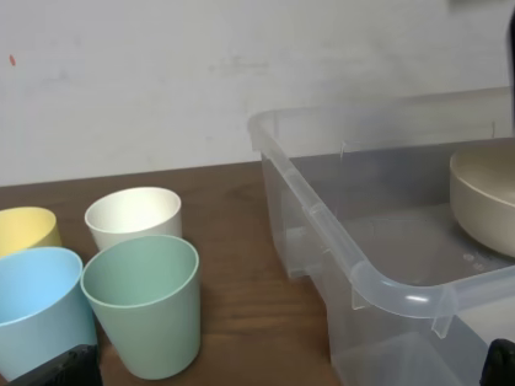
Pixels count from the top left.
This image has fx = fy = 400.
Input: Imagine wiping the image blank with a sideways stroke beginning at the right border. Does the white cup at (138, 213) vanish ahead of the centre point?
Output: no
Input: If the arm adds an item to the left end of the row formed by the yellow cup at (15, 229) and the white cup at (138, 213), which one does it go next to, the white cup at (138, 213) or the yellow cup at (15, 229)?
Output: the yellow cup
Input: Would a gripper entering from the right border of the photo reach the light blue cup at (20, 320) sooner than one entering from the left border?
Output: no
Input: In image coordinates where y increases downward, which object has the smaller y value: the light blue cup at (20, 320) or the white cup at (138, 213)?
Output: the white cup
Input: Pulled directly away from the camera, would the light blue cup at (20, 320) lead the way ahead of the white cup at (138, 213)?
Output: no
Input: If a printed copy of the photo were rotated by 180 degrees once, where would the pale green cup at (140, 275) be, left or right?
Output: right
